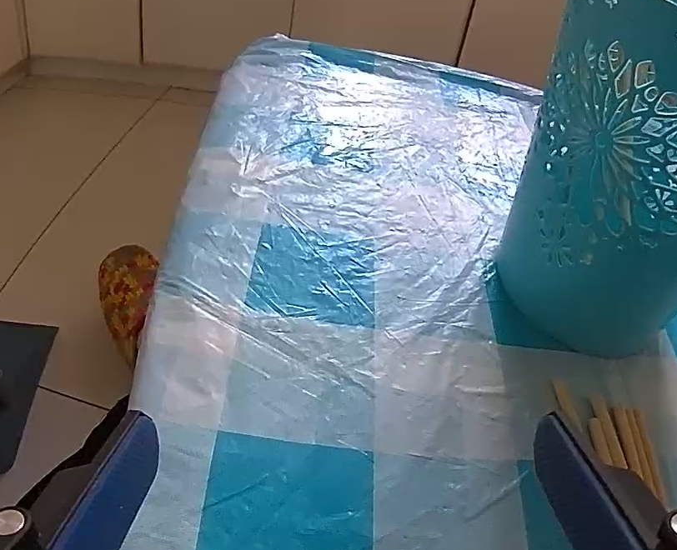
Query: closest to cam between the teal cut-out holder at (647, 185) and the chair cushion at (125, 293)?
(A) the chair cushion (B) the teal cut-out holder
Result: (B) the teal cut-out holder
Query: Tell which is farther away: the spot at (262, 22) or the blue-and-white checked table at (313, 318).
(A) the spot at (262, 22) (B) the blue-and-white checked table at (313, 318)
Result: (A) the spot at (262, 22)
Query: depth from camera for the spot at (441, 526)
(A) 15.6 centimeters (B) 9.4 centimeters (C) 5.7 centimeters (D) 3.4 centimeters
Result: (A) 15.6 centimeters
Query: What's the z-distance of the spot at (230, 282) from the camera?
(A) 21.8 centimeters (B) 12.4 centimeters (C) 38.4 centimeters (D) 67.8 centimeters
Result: (A) 21.8 centimeters
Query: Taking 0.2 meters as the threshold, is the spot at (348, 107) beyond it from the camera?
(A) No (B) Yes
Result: (B) Yes
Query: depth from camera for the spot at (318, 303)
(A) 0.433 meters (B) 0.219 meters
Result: (B) 0.219 meters
